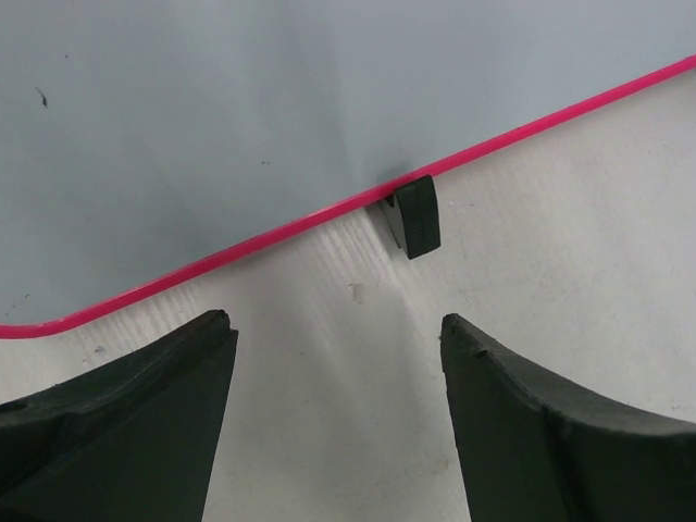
distance camera to point column 551, row 247: 19.3 cm
real distance point column 510, row 272 to point column 88, row 224: 15.1 cm
point column 188, row 182 range from camera: 13.2 cm
